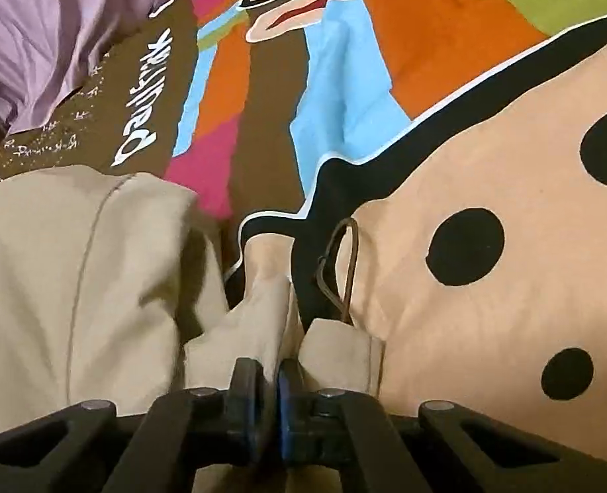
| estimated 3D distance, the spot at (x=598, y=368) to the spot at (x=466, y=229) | 0.081 m |
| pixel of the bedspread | (x=461, y=14) |
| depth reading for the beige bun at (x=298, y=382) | Not in the image |
